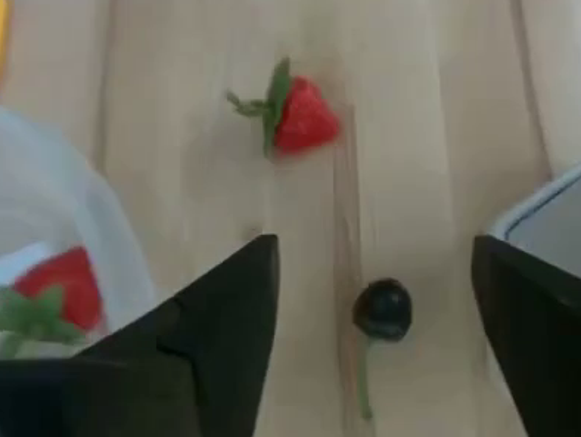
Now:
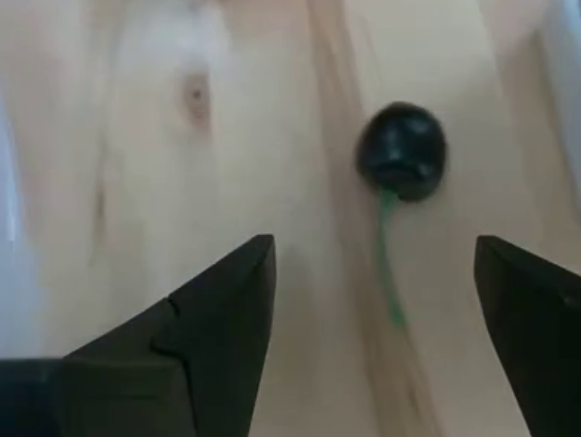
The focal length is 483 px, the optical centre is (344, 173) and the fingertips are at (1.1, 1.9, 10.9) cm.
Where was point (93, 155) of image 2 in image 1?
[184, 269]
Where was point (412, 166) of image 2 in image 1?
[389, 323]
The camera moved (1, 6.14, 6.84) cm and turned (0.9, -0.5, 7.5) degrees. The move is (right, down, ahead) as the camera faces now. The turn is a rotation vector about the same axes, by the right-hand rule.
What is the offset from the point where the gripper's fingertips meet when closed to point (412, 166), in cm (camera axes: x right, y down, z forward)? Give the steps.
Same point in image 1: (389, 323)
Lens distortion: small
With the camera's turn undone = (389, 323) rotated by (-0.9, 0.5, -7.5) degrees = (413, 324)
Disparity in y = 324 - 166 = 158 px
Pixels from centre = 324 - 173 = 151 px
Depth = (focal length * move down - pixels from centre * move ahead) / disparity = (483 * 6.14 - 151 * 6.84) / 158 = (2965.62 - 1032.84) / 158 = 1932.78 / 158 = 12.2 cm
Right of the camera = (x - centre x) * depth / focal length = (412 - 344) * 12.2 / 483 = 1.7 cm
Down from the camera = (y - centre y) * depth / focal length = (166 - 173) * 12.2 / 483 = -0.2 cm
From the fingertips = (right, down, depth) - fingertips = (1.7, -0.2, 12.2) - (1.1, 1.9, 10.9) = (0.6, -2.1, 1.3) cm
Is that point where the fingertips would close? no
